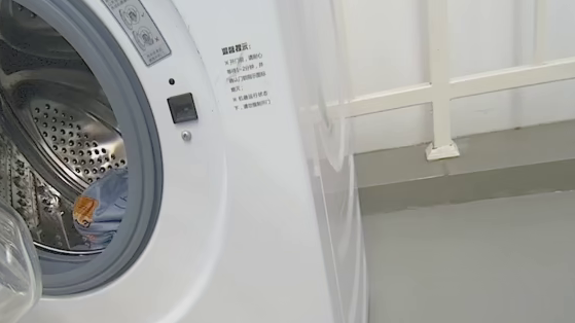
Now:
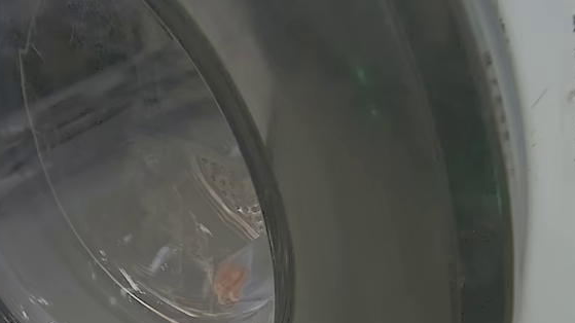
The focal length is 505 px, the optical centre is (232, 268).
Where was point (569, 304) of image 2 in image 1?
[246, 166]
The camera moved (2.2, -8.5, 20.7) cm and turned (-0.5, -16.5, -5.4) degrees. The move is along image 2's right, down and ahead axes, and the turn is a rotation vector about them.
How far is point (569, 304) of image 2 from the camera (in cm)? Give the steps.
In image 1: (246, 166)
Lens distortion: small
Corrected for the turn = (246, 166) rotated by (0.5, 16.5, 5.4) degrees = (408, 165)
Shift in x = 408 − 569 = -161 px
Pixels from centre = 408 − 232 = 176 px
Depth = (focal length × move right − pixels from centre × move ahead) ÷ shift = (505 × 2.2 − 176 × 20.7) ÷ (-161) = (1111 − 3643.2) ÷ (-161) = -2532.2 ÷ (-161) = 15.7 cm
